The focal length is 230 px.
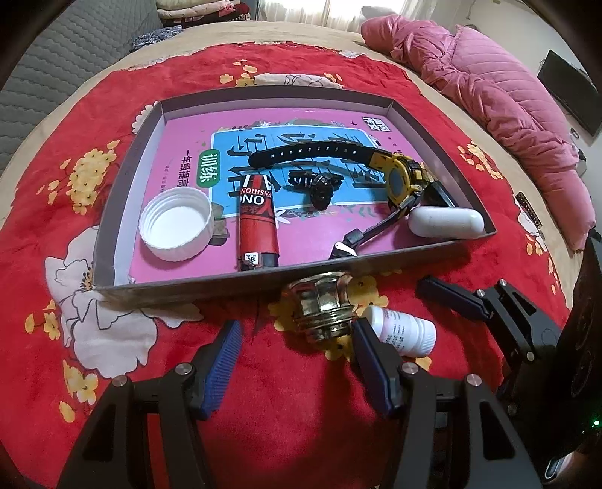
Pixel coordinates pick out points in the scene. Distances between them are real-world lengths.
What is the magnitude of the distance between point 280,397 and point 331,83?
397 mm

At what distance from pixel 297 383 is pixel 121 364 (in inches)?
4.25

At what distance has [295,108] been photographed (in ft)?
0.772

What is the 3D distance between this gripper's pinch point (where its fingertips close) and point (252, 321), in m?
0.028

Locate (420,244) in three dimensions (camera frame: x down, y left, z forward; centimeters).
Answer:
(-1.5, -9.7, 16.4)

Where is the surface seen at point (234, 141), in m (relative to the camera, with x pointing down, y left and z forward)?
(-0.116, 0.061, 0.192)

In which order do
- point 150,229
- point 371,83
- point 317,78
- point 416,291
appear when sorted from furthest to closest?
1. point 371,83
2. point 317,78
3. point 416,291
4. point 150,229

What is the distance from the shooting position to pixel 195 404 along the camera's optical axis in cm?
6.3

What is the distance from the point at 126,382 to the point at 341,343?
0.382 feet

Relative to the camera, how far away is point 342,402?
0.371 ft

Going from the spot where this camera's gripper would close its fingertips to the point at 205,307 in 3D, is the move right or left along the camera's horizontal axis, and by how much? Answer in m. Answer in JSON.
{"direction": "left", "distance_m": 0.056}

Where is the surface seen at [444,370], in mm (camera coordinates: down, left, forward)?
(76, -103, 126)

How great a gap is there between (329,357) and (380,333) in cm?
3.3

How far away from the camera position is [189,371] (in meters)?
0.074

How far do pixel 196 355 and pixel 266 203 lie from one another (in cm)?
10.3

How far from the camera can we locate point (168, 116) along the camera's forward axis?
198 mm

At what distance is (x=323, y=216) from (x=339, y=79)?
1.126 feet

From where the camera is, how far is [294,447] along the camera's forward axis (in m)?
0.097

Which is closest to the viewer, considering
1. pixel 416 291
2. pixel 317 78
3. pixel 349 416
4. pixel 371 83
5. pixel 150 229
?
pixel 349 416

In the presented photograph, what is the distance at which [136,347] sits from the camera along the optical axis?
105mm

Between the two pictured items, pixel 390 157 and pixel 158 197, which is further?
pixel 390 157

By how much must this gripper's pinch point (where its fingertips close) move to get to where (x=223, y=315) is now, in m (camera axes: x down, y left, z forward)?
(-0.003, 0.045, 0.001)

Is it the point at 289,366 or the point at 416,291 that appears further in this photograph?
the point at 416,291

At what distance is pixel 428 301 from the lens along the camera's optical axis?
0.156m

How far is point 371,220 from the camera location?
16.8 centimetres

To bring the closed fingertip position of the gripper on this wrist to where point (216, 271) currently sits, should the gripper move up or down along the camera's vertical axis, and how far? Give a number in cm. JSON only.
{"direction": "up", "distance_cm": 3.0}

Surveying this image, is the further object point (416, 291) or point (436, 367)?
point (416, 291)
